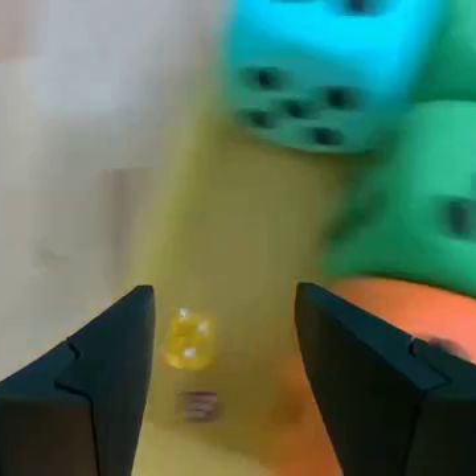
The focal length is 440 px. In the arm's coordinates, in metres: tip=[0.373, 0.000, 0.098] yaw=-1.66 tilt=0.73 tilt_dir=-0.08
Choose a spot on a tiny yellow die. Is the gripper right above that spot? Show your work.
Tiny yellow die: pixel (188, 336)
Spot straight below the gripper: (216, 357)
Error right in the image ≈ -0.013 m
Error up in the image ≈ 0.010 m
Image right, in the arm's axes = (cos(yaw), sin(yaw)) = (cos(-1.66), sin(-1.66)) = (-0.089, -0.996)
Image up, in the arm's axes = (-sin(yaw), cos(yaw)) = (0.996, -0.089)
Move = error right * image right + error up * image up = -0.013 * (-0.089, -0.996) + 0.010 * (0.996, -0.089) = (0.011, 0.012) m
Target = tip + move = (0.373, 0.000) + (0.011, 0.012) = (0.384, 0.012) m
Distance to move = sqrt(0.011^2 + 0.012^2) = 0.016 m
Lined up (within 0.02 m)? 0.016 < 0.02, so yes
